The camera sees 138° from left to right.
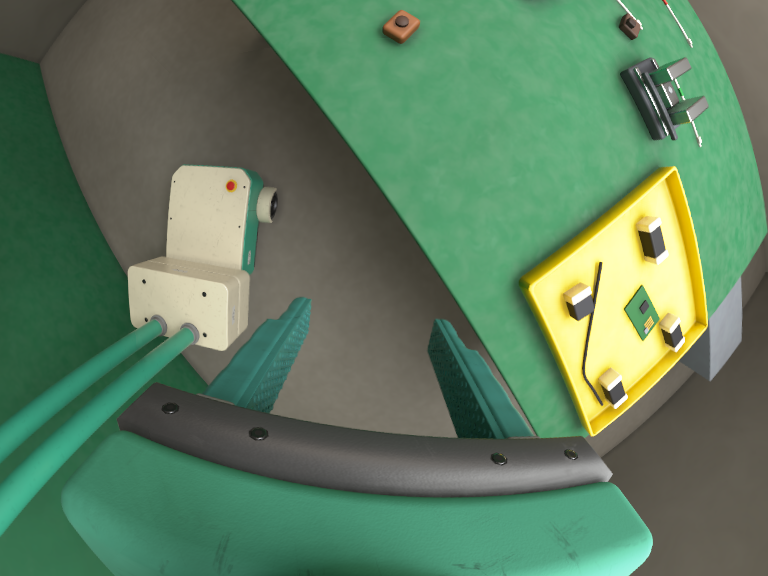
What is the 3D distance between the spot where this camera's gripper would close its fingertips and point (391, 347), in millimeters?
1245

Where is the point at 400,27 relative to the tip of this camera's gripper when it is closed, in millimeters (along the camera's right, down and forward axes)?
(38, -482, 221)

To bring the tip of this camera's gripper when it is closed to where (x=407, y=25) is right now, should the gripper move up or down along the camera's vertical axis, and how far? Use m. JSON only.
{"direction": "up", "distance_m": 0.486}

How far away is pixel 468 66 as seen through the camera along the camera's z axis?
1.560 ft

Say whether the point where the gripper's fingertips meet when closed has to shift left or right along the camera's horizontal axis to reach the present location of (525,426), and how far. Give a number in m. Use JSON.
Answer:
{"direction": "right", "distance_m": 0.060}

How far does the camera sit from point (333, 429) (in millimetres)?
72

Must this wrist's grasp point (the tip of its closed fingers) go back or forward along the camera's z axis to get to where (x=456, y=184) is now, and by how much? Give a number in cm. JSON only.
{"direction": "forward", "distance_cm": 32.8}

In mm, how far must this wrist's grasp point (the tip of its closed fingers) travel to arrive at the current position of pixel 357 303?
1168

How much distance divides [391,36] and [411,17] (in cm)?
5.4

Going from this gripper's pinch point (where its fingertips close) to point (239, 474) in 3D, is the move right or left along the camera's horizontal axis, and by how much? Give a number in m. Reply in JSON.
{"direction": "left", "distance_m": 0.020}

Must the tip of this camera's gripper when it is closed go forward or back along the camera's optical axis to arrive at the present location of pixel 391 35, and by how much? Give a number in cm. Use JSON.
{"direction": "forward", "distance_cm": 23.5}

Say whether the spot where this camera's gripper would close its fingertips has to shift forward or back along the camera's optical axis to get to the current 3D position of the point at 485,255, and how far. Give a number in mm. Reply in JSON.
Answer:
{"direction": "forward", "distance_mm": 362}

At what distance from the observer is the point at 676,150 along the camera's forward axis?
50.9cm

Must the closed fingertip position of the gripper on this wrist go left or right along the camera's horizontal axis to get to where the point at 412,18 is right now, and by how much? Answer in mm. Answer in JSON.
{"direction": "right", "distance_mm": 59}

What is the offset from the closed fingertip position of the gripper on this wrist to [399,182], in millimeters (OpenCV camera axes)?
(35, -208, 325)

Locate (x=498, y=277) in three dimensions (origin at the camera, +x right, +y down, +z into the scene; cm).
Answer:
(21.8, -2.0, 58.0)

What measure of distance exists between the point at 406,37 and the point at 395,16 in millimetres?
48

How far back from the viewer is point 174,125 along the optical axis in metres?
1.125

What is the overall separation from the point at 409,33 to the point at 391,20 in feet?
0.135

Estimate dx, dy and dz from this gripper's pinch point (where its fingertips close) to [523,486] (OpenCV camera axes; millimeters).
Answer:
(41, 21, -148)
